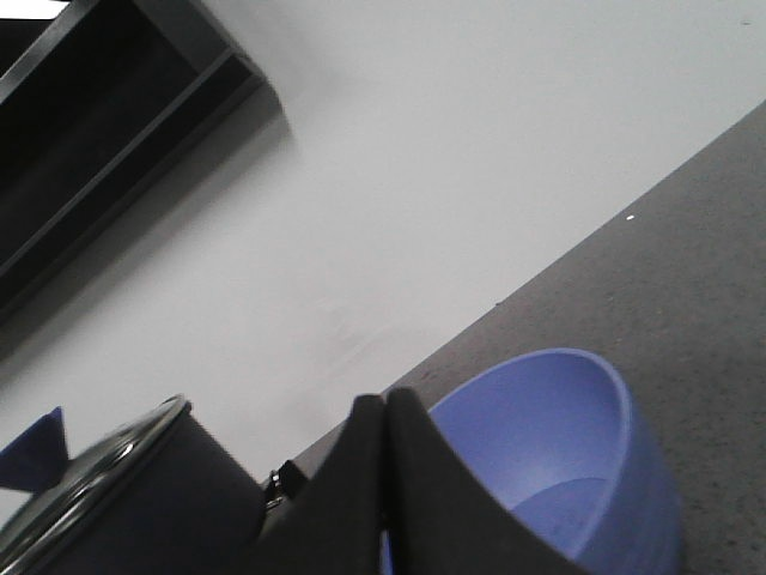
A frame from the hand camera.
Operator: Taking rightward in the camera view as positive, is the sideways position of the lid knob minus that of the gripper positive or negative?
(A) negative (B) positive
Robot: A
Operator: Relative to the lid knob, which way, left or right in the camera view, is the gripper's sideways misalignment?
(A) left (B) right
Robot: B
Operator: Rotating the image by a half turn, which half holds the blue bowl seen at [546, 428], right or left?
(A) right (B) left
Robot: B
